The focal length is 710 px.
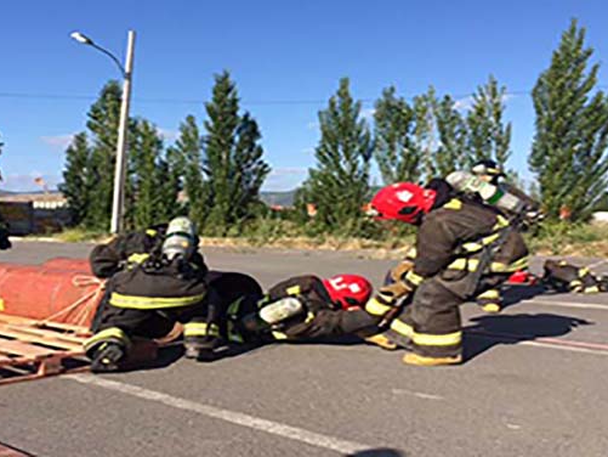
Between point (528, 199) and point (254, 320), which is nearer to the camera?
point (254, 320)

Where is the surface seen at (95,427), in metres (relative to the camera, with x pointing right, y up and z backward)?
(-1.19, -1.13, -3.95)

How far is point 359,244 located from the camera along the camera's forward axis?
24319 mm

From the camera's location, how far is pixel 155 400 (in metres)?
4.56

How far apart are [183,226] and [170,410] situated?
5.53 ft

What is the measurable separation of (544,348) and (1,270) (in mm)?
5508

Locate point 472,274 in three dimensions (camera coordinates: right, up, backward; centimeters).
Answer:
(134, -36, -578)

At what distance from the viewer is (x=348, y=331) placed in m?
6.14

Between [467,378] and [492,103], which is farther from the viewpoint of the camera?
[492,103]

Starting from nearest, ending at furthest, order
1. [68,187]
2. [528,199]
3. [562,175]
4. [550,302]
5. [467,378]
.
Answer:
[467,378] → [528,199] → [550,302] → [562,175] → [68,187]

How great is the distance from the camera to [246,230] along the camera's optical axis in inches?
1170

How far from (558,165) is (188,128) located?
15745 millimetres

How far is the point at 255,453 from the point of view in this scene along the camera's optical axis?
3.60m

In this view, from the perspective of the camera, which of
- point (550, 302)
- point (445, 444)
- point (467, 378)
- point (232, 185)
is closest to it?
point (445, 444)

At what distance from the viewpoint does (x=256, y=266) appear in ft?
53.4

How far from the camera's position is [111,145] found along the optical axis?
35857 mm

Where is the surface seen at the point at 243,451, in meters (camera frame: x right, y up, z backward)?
(-0.31, -1.15, -3.64)

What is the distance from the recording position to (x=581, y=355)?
646 cm

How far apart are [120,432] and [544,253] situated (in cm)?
1736

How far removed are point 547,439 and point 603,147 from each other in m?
22.2

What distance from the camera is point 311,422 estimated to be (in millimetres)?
4171

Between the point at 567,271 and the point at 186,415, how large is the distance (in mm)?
8433

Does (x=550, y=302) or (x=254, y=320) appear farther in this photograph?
(x=550, y=302)
